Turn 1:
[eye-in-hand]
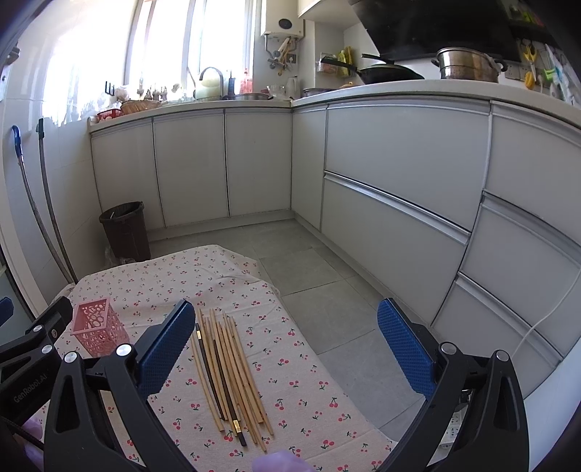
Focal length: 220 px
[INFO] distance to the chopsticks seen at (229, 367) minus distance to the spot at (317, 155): -73.6 centimetres
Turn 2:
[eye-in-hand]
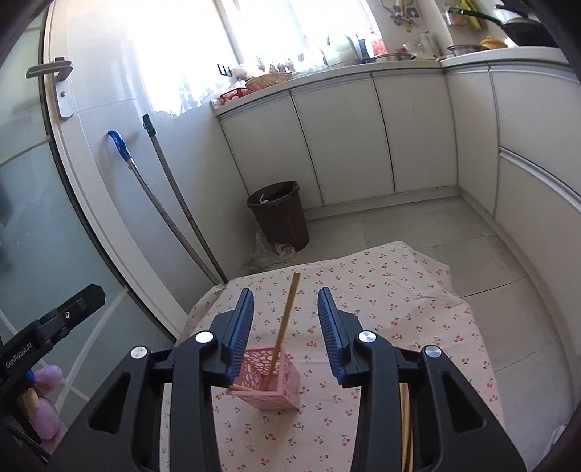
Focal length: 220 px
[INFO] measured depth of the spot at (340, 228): 115.8 centimetres
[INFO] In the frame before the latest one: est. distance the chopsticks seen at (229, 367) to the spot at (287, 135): 125.5 centimetres
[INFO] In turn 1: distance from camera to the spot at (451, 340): 48.0 centimetres
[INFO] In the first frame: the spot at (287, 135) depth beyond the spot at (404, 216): 61.8 centimetres
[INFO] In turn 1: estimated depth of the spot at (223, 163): 118.0 centimetres
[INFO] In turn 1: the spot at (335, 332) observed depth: 68.8 centimetres
